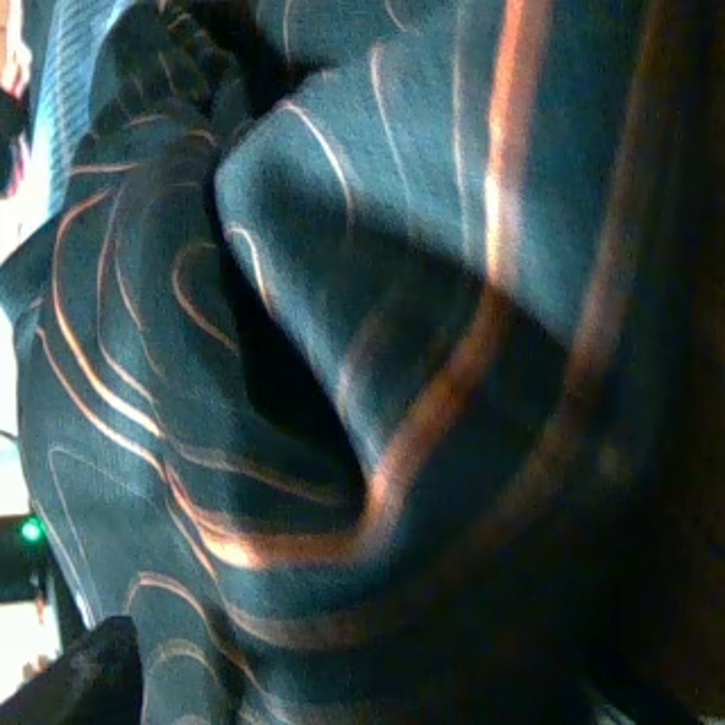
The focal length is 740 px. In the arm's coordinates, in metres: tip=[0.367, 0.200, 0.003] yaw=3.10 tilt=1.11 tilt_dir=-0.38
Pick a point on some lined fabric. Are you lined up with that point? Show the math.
Lined fabric: at (338, 286)
Spot straight below the gripper: (338, 674)
Error right in the picture ~ 0.012 m
Error up in the picture ~ 0.049 m
Picture right, in the arm's axes = (cos(yaw), sin(yaw)) = (cos(3.10), sin(3.10)) = (-0.999, 0.042)
Picture up, in the arm's axes = (-sin(yaw), cos(yaw)) = (-0.042, -0.999)
Move = error right * picture right + error up * picture up = 0.012 * (-0.999, 0.042) + 0.049 * (-0.042, -0.999) = (-0.014, -0.048) m
New position = tip + move = (0.367, 0.200) + (-0.014, -0.048) = (0.353, 0.152) m
Length of the move = sqrt((-0.014)**2 + (-0.048)**2) = 0.050 m
Lined up (within 0.02 m)? 0.050 >= 0.02, so no
